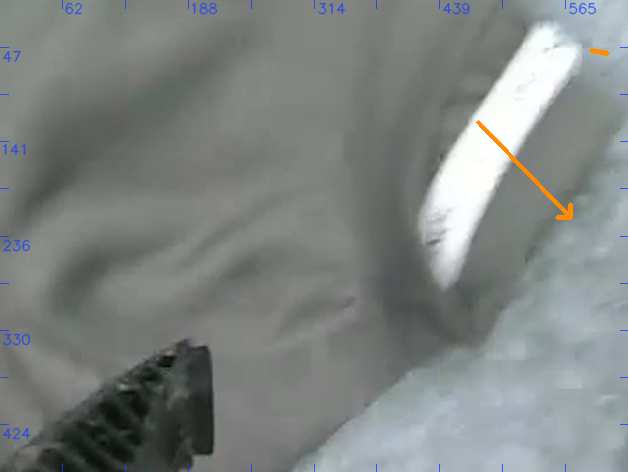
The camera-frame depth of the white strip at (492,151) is 20cm.
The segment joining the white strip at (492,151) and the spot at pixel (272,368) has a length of 8cm.
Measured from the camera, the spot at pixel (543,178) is 21cm away.
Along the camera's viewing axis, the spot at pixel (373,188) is 20cm out.
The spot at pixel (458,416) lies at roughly 22cm from the camera.
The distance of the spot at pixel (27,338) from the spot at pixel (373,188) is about 10cm.
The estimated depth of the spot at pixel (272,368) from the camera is 21cm.
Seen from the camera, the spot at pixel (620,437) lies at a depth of 22cm.
